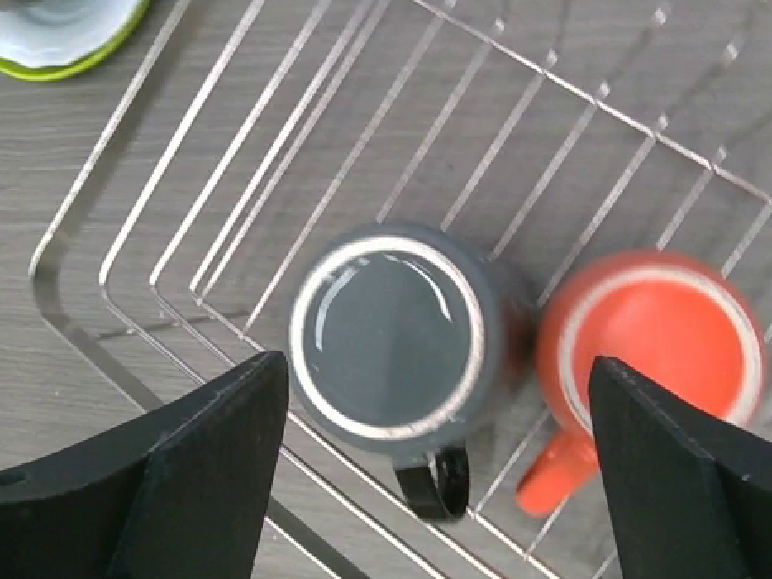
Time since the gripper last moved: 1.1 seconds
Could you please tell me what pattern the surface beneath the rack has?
A wood-grain pattern
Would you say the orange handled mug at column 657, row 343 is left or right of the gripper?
right
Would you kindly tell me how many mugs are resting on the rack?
There are two mugs on the rack.
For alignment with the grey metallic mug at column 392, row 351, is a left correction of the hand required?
yes
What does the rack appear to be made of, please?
Metal wire
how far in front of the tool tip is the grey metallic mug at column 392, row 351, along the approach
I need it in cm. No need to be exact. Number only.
5
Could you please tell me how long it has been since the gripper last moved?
It has been 1.1 seconds since the gripper last moved.
